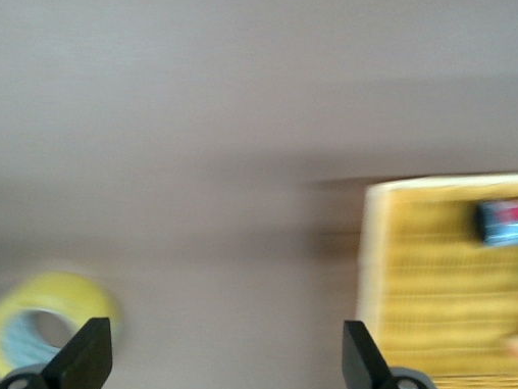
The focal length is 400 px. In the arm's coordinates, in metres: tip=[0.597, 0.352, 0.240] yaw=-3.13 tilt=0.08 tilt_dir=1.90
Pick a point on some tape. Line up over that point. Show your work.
Tape: pixel (11, 342)
Where the gripper would land: (238, 197)
Gap right in the image ≈ -0.229 m
Gap up in the image ≈ -0.136 m
Image right, in the arm's axes = (cos(yaw), sin(yaw)) = (cos(-3.13), sin(-3.13)) = (-1.000, -0.012)
Image up, in the arm's axes = (-sin(yaw), cos(yaw)) = (0.012, -1.000)
Move = gap right × image right + gap up × image up = -0.229 × (-1.000, -0.012) + (-0.136) × (0.012, -1.000) = (0.227, 0.139) m
Goal = tip + move = (0.597, 0.352) + (0.227, 0.139) = (0.824, 0.491) m
Distance to move = √(0.227² + 0.139²) = 0.266 m
Lined up to begin with (within 0.02 m)? 0.266 ≥ 0.02, so no
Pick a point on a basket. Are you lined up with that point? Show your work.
Basket: pixel (444, 298)
Where the gripper would land: (238, 197)
Gap right in the image ≈ 0.224 m
Gap up in the image ≈ -0.119 m
Image right, in the arm's axes = (cos(yaw), sin(yaw)) = (cos(-3.13), sin(-3.13)) = (-1.000, -0.012)
Image up, in the arm's axes = (-sin(yaw), cos(yaw)) = (0.012, -1.000)
Move = gap right × image right + gap up × image up = 0.224 × (-1.000, -0.012) + (-0.119) × (0.012, -1.000) = (-0.225, 0.116) m
Goal = tip + move = (0.597, 0.352) + (-0.225, 0.116) = (0.372, 0.468) m
Distance to move = √((-0.225)² + 0.116²) = 0.253 m
Lined up (within 0.02 m)? 0.253 ≥ 0.02, so no
